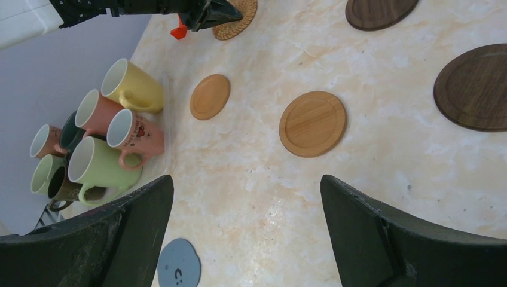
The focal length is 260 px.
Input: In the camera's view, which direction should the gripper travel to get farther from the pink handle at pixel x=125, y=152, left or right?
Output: right
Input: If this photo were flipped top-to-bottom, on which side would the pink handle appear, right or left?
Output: left
